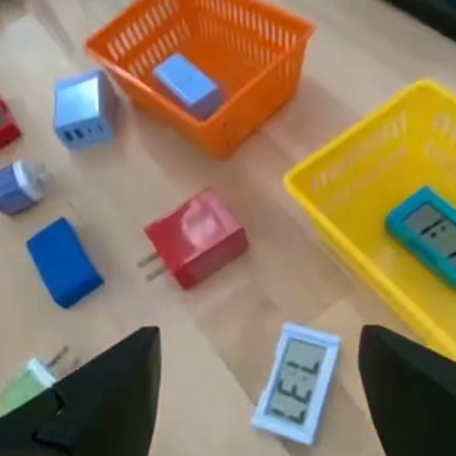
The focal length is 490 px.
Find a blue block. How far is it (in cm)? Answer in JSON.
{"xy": [63, 261], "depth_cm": 34.4}
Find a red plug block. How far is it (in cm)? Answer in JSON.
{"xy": [191, 237], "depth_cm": 31.6}
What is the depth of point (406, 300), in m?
0.235
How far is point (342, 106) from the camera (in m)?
0.370
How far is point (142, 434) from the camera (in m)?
0.089
